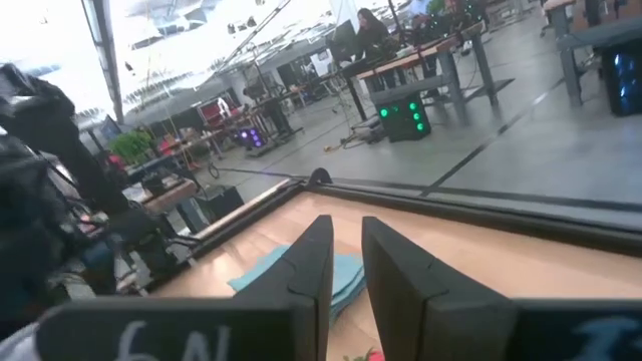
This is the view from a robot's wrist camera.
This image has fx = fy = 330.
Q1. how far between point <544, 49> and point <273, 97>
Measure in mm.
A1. 3609 millimeters

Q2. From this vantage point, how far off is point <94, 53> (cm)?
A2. 407.1 centimeters

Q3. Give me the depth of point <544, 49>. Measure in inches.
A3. 147.6 inches

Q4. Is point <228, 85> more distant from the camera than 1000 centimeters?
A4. no

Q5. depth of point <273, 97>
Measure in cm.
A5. 507.7 centimeters

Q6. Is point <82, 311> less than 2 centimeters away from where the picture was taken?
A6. no

